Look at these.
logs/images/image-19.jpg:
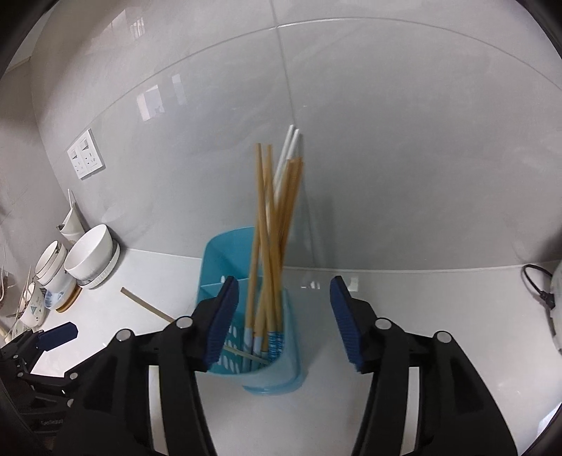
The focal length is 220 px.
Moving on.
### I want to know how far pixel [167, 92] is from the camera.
19.3 centimeters

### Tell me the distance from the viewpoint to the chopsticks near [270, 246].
16.7 centimeters

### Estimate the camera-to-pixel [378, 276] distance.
30.1 centimeters

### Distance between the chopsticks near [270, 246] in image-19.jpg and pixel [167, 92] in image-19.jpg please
22.3 centimeters

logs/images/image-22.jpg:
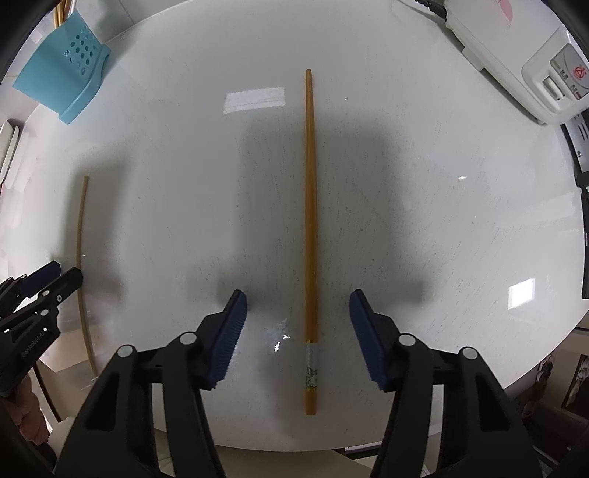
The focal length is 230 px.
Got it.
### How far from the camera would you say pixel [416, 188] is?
12.8 centimeters

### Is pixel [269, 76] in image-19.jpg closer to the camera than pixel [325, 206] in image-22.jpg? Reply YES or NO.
NO

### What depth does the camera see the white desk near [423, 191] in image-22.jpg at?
12.8 centimeters

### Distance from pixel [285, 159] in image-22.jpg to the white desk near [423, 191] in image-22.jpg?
9.0 centimeters

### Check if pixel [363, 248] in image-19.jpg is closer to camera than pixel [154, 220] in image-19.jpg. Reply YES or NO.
YES

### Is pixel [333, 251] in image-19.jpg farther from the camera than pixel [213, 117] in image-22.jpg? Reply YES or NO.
YES

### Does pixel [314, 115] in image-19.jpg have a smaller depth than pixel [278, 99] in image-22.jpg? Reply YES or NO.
NO

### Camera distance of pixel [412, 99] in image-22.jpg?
13.4 centimeters

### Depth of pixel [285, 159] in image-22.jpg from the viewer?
13.1 centimeters

